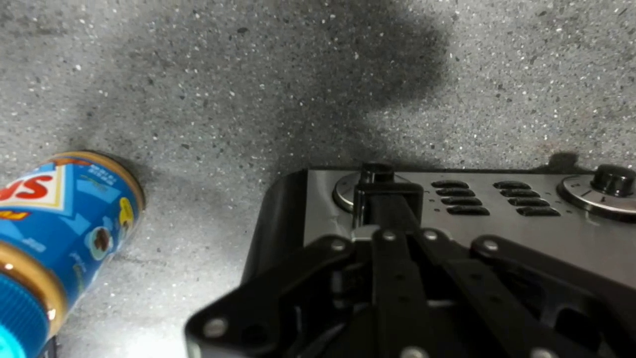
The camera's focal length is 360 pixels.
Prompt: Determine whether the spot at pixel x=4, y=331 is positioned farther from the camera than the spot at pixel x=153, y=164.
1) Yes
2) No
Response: 2

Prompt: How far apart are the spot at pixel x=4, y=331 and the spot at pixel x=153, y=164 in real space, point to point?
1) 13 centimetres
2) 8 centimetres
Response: 1

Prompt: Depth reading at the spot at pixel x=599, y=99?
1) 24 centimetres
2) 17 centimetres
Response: 1

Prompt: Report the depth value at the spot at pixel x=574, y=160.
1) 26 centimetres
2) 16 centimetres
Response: 1

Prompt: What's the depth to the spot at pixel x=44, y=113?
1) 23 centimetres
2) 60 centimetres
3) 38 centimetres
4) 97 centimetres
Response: 1

